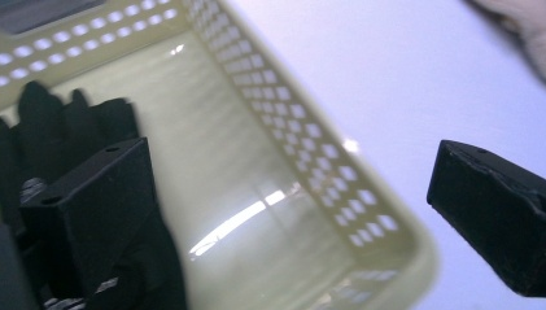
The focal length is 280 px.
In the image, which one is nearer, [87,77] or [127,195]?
[127,195]

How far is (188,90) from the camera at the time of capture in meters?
0.25

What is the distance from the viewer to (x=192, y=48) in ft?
0.88

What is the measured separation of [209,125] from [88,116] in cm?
8.6

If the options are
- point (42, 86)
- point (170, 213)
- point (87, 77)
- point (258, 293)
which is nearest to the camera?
point (258, 293)

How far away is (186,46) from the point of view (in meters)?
0.27

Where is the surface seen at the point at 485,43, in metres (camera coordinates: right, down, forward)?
(0.216, -0.114, 0.284)

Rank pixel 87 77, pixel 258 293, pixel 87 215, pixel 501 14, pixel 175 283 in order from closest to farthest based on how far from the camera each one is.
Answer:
1. pixel 87 215
2. pixel 175 283
3. pixel 258 293
4. pixel 87 77
5. pixel 501 14

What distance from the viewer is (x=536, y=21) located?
0.855 feet

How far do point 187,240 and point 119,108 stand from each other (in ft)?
0.37

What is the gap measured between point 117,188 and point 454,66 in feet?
1.01

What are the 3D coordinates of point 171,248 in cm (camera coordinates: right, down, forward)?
(-6.0, 5.5, 16.6)

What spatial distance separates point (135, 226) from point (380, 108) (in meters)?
0.22

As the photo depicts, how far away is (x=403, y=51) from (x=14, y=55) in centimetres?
33.6

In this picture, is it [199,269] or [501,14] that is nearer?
[199,269]

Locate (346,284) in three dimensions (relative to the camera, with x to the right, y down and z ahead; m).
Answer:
(0.046, 0.082, 0.176)

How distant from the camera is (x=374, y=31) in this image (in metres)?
0.29

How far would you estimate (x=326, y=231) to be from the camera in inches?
7.67

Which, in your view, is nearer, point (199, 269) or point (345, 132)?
point (199, 269)

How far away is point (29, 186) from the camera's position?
175 mm

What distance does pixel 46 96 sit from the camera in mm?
214

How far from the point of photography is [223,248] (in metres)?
0.19

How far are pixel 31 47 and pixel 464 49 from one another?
15.24 inches
